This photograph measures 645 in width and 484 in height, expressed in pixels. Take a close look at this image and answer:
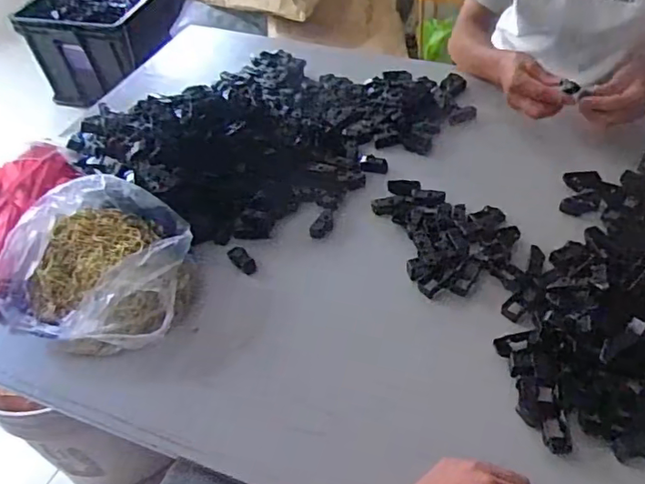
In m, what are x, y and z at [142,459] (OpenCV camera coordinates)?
(-0.329, 0.400, 1.009)

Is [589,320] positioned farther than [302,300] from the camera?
No

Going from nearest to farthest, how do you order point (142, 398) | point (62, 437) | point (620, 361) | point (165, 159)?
point (620, 361), point (142, 398), point (165, 159), point (62, 437)

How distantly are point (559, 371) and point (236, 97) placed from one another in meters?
0.557

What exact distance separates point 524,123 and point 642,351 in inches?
17.38

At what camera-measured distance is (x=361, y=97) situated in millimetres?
908

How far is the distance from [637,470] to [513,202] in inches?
14.32

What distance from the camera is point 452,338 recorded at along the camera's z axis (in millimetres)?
618

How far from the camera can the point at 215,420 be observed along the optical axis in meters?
0.590

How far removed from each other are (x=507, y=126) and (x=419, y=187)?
0.668 feet

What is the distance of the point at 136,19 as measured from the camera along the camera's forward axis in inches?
69.58

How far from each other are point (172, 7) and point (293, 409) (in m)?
1.652

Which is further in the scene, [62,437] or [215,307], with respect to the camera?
[62,437]

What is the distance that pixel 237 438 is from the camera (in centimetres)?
58.0

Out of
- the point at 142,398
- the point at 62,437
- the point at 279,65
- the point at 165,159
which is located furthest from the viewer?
the point at 279,65

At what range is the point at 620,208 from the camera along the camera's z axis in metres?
0.678

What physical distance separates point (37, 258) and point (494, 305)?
21.51 inches

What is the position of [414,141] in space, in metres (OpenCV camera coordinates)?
(0.139, -0.150, 0.830)

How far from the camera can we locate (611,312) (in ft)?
1.825

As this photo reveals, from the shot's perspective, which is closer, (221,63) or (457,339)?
(457,339)

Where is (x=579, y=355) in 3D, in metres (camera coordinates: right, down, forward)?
(0.260, 0.114, 0.533)

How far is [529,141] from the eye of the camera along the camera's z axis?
0.817m

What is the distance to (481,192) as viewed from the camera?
741 mm
